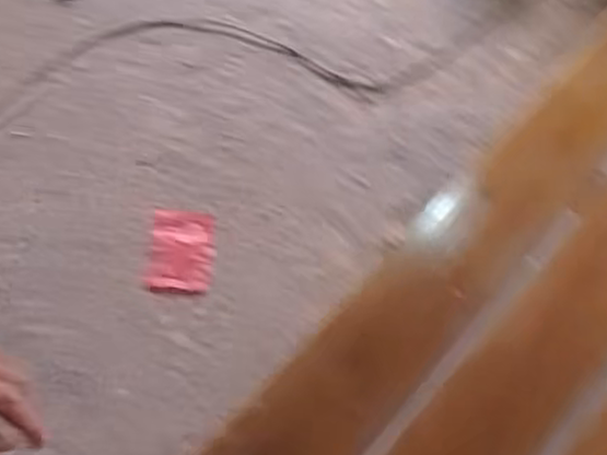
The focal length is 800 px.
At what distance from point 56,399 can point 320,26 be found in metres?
1.099

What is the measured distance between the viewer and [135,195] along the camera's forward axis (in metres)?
1.792

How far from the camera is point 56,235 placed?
1.740 metres

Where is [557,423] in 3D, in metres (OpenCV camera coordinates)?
(0.190, 0.147, 0.595)

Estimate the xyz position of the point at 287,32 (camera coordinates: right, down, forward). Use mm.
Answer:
(-41, -492, 2029)

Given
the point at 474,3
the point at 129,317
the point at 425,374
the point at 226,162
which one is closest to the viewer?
the point at 425,374

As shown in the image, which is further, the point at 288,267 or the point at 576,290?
the point at 288,267

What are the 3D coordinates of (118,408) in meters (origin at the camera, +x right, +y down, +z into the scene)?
(-0.353, 0.345, 1.546)

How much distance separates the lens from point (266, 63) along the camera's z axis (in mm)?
1967

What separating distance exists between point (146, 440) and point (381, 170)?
792mm

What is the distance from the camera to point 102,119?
1.907 metres

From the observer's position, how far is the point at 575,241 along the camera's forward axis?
703 millimetres

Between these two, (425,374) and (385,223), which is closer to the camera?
(425,374)

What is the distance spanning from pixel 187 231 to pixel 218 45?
0.523m

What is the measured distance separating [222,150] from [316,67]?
1.068ft

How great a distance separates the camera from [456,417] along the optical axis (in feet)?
1.991

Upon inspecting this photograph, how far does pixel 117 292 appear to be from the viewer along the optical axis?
1680 millimetres

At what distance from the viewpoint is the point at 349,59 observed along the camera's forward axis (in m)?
1.985

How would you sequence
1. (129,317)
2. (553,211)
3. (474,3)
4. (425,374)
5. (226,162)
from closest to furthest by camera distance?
(425,374) → (553,211) → (129,317) → (226,162) → (474,3)

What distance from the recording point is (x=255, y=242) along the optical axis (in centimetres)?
174.6

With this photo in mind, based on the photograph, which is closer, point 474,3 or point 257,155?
point 257,155

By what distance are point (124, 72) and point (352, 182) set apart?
626 millimetres

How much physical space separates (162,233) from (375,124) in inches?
22.50
